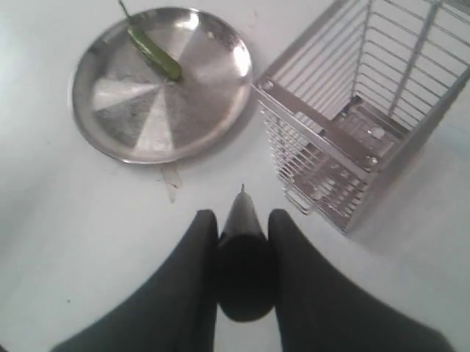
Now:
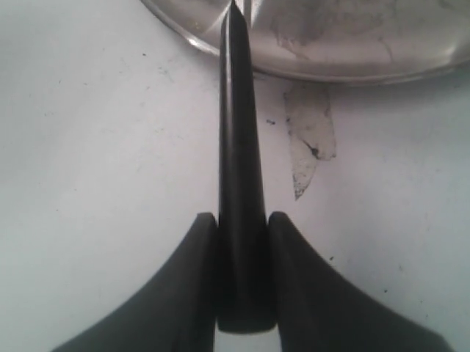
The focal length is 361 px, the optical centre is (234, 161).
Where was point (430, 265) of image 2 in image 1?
[218, 210]
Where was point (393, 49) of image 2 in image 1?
[192, 146]
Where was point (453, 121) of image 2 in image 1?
[216, 164]
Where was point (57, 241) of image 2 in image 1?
[84, 247]
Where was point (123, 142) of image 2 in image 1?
[103, 203]
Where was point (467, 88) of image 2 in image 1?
[218, 152]
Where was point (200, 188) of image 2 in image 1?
[136, 210]
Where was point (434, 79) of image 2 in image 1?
[208, 152]
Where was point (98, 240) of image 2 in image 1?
[101, 241]
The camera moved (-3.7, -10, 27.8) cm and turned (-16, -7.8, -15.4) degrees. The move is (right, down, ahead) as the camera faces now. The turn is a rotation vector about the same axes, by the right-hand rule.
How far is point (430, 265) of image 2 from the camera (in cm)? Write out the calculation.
Match in image 1: (218, 210)
Lens distortion: small
Without the rotation = (218, 210) rotated by (16, 7.8, 15.4) degrees = (268, 110)
Shift in x = 268 − 430 = -162 px
Pixels from centre = 268 − 234 = 34 px
Depth = (focal length × move right − pixels from centre × move ahead) / shift = (361 × (-3.7) − 34 × 27.8) / (-162) = (-1335.7 − 945.2) / (-162) = -2280.9 / (-162) = 14.1 cm
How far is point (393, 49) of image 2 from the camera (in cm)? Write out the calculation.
Match in image 1: (192, 146)
Lens distortion: small
Without the rotation = (192, 146) rotated by (16, 7.8, 15.4) degrees = (260, 38)
Shift in x = 260 − 393 = -133 px
Pixels from centre = 260 − 234 = 26 px
Depth = (focal length × move right − pixels from centre × move ahead) / shift = (361 × (-3.7) − 26 × 27.8) / (-133) = (-1335.7 − 722.8) / (-133) = -2058.5 / (-133) = 15.5 cm
